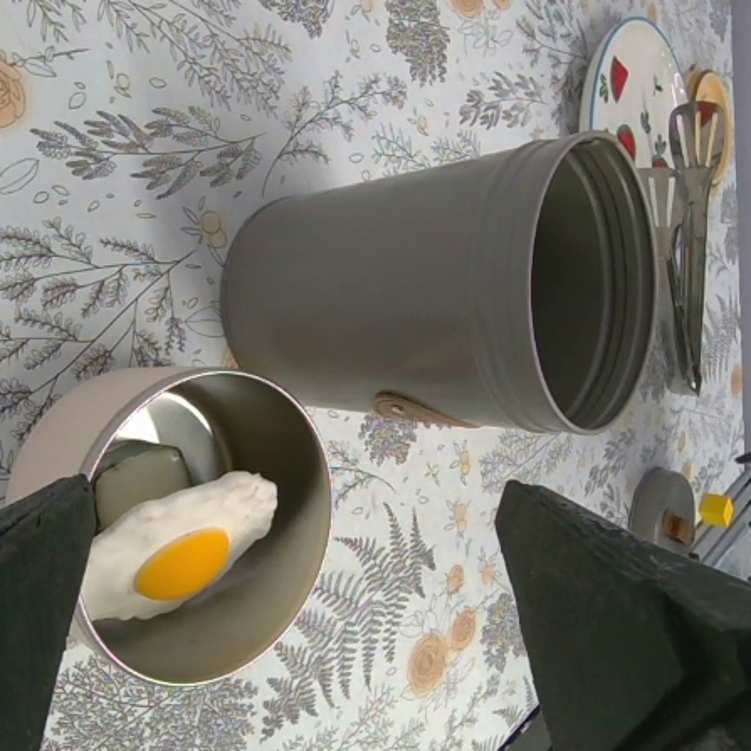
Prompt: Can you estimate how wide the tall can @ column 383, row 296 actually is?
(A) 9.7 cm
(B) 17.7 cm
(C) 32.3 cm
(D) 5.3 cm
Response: A

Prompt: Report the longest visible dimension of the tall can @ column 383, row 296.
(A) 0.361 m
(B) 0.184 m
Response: B

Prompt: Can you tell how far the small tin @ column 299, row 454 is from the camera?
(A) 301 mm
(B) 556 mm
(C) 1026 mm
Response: A

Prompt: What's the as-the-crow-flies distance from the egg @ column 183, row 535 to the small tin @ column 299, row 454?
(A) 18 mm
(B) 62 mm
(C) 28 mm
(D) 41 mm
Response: B

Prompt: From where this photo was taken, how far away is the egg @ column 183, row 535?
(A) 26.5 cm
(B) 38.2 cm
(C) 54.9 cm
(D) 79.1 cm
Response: A

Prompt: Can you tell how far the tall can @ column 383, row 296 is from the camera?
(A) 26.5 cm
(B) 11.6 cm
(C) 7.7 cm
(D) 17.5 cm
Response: A

